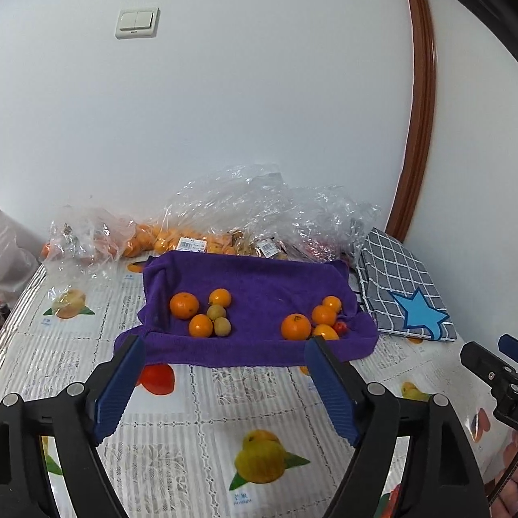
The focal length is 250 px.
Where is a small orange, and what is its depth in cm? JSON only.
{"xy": [296, 326], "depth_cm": 32.6}
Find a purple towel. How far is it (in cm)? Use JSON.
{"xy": [269, 290], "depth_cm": 43.9}
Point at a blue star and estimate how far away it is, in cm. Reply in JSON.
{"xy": [420, 315], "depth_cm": 38.6}
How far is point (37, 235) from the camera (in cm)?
52.4
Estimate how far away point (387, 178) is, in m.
0.62
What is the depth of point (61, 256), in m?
0.35
